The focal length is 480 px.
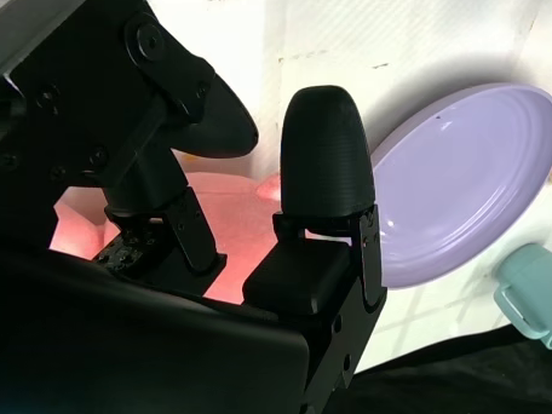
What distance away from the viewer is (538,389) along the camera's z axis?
0.943 m

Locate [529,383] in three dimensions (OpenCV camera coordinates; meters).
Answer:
(0.539, 0.375, 0.952)

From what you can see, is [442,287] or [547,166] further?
[442,287]

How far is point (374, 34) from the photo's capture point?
0.278 m

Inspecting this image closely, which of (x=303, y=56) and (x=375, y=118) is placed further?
(x=375, y=118)

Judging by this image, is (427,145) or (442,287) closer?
(427,145)

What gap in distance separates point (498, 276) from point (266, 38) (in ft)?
1.286

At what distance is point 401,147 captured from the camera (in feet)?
1.088

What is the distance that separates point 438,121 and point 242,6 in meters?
0.162

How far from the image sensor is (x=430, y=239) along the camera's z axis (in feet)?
1.364

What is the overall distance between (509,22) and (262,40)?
0.558 feet

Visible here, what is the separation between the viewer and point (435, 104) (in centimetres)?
30.4

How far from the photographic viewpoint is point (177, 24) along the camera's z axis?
0.773 feet

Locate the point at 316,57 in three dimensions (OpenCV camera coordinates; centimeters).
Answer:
(2.3, -8.5, 27.5)

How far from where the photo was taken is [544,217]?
475 millimetres

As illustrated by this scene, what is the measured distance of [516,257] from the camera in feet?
1.609

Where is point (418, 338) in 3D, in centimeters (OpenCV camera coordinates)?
(17.2, 15.9, 56.0)

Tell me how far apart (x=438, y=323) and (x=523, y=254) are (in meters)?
0.131

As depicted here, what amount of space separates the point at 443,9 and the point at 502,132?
0.123m

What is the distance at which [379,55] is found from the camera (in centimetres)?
28.9

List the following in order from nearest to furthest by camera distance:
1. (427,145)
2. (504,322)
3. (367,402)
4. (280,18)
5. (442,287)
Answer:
(280,18)
(427,145)
(442,287)
(504,322)
(367,402)

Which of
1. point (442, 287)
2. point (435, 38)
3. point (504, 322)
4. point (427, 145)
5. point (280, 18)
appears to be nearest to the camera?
point (280, 18)

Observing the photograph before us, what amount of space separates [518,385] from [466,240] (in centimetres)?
71.5
